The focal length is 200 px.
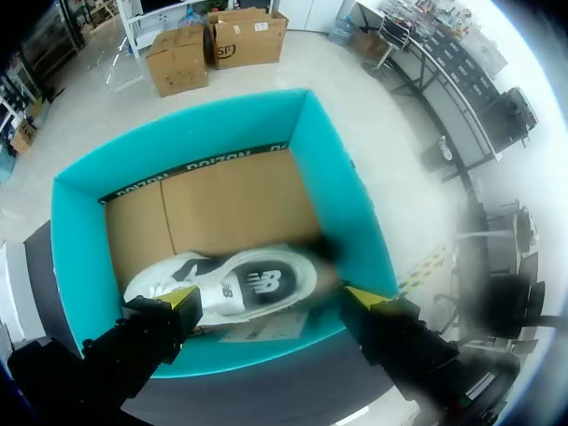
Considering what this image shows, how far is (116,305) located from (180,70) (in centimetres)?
151.7

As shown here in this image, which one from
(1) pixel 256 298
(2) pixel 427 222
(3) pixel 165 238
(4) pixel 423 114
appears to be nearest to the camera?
(1) pixel 256 298

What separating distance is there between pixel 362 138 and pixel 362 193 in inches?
57.41

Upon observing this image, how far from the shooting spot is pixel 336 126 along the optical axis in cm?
140.2

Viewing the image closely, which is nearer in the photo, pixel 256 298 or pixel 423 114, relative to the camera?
pixel 256 298

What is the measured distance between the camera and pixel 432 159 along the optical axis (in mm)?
1543

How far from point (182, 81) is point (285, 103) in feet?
4.766

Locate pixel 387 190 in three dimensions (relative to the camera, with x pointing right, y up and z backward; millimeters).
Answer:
(790, 178, -1357)

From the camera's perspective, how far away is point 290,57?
1.543 metres

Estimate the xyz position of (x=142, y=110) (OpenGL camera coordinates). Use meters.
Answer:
(-1.135, 0.849, -1.138)

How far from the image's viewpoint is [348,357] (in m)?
0.302

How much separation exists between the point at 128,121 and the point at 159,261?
1548 millimetres

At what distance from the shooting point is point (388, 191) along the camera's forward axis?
1354 mm

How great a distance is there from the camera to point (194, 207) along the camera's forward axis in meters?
0.316

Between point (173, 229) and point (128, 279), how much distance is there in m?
0.136

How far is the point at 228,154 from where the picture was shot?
327 millimetres

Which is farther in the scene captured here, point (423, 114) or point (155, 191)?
point (423, 114)

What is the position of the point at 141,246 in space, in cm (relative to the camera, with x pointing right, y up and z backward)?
(-25.2, -5.8, -28.0)

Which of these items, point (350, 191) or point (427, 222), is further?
point (427, 222)

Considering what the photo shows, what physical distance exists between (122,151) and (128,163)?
34mm

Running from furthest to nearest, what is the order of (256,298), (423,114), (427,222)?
(423,114), (427,222), (256,298)

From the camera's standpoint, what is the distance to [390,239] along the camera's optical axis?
1269mm

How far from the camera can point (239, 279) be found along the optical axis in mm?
238
